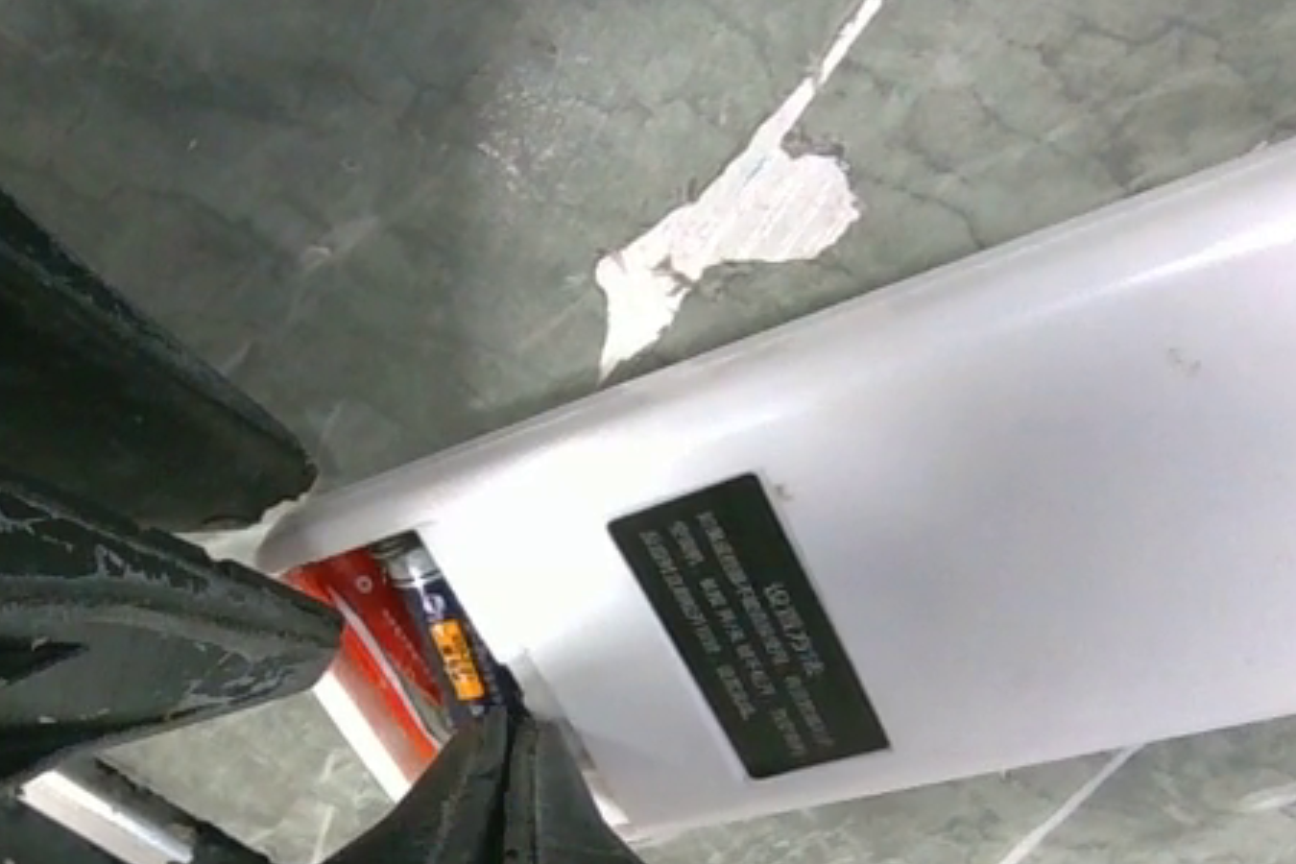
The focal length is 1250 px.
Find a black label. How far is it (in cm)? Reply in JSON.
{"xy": [709, 554], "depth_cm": 12.9}
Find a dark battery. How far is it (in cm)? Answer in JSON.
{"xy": [456, 649], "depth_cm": 14.8}
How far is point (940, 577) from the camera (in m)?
0.125
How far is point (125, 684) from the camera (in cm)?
12.0
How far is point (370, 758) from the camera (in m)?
0.169
